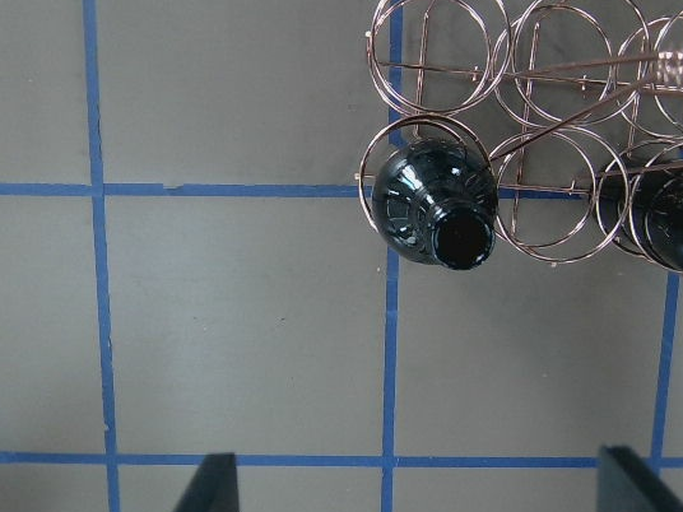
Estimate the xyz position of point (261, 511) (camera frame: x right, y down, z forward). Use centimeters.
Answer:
(-7.1, 22.9, 53.7)

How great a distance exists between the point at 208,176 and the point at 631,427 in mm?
422

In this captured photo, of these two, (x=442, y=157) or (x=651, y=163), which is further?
(x=651, y=163)

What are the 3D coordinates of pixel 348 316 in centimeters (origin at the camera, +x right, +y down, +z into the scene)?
(0.6, 5.1, 50.1)

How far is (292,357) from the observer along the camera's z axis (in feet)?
1.674

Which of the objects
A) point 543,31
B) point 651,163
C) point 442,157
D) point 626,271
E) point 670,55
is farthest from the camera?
point 626,271

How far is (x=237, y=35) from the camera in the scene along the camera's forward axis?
1.525 ft

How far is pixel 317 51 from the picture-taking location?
1.523 ft

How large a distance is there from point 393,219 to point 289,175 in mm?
183

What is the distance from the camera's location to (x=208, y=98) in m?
0.475

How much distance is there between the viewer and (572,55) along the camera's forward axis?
455 mm

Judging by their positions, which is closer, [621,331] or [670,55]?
[670,55]

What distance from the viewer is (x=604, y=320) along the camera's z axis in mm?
491

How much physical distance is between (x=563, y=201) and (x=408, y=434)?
0.240m

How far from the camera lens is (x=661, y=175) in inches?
13.96

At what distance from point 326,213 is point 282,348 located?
123 mm

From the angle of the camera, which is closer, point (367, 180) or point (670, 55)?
point (670, 55)

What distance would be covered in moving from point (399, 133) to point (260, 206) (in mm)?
129

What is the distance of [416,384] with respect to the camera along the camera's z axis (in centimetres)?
50.9

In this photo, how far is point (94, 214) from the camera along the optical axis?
0.497 m

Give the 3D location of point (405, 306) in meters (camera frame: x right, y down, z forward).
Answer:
(0.055, 0.043, 0.497)

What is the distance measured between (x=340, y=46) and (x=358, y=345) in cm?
24.7

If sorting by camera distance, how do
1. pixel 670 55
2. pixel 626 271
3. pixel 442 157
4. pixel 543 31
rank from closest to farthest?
pixel 670 55, pixel 442 157, pixel 543 31, pixel 626 271
